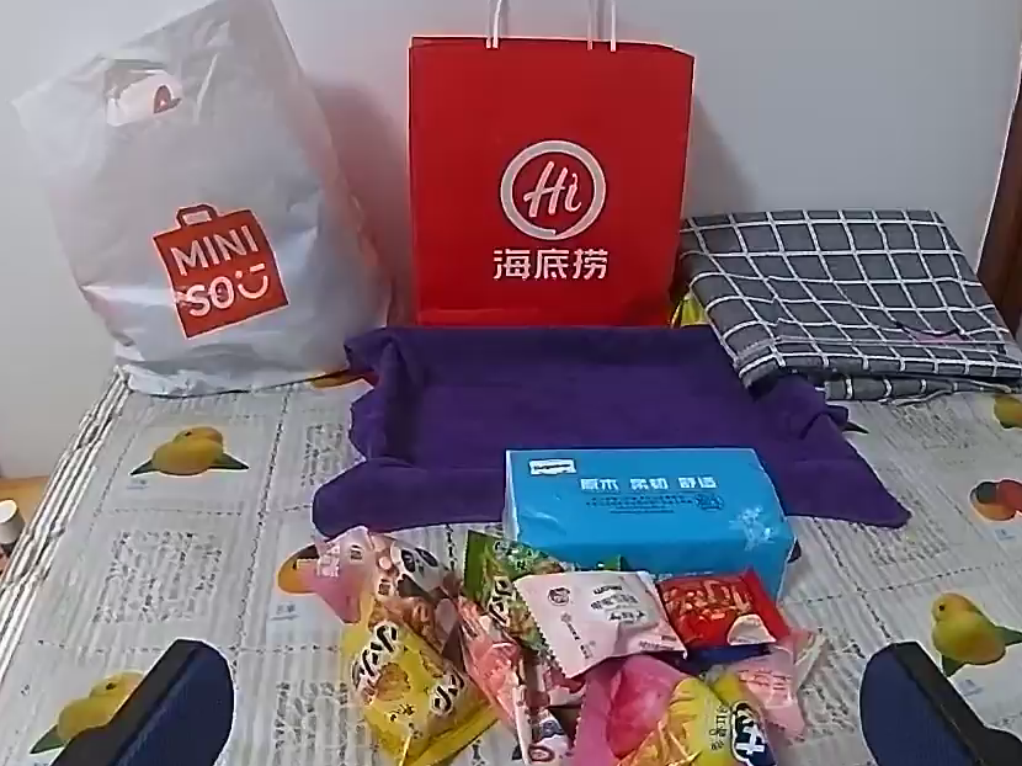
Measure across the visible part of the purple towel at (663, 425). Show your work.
True span ≈ 35.1 cm
Edges: (351, 431), (838, 423)
Span in the image = √((838 − 351)² + (431 − 423)²) = 487 px
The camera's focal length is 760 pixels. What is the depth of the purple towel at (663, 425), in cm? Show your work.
Distance from the camera = focal length × true span / span in the image = 760 × 35.1 / 487 = 54.8 cm
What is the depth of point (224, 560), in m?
0.431
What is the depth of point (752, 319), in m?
0.622
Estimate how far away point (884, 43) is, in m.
0.653
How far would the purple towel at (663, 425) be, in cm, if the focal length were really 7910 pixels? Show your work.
Distance from the camera = focal length × true span / span in the image = 7910 × 35.1 / 487 = 570.1 cm
